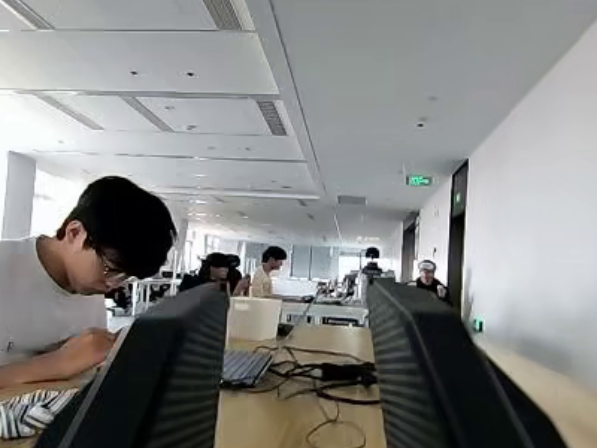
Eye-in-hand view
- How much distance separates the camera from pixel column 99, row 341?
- 79.6 cm, roughly.
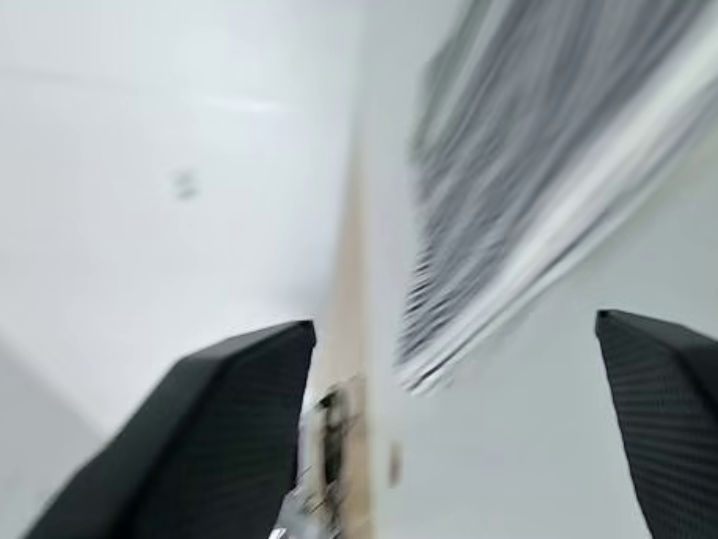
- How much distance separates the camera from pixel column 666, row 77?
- 14.7 cm, roughly.
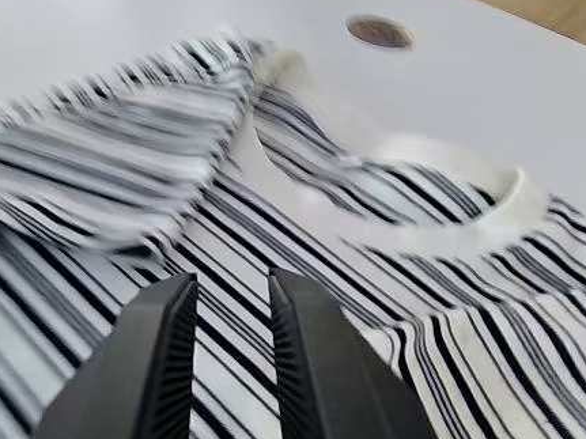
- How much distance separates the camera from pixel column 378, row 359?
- 6.8 cm, roughly.
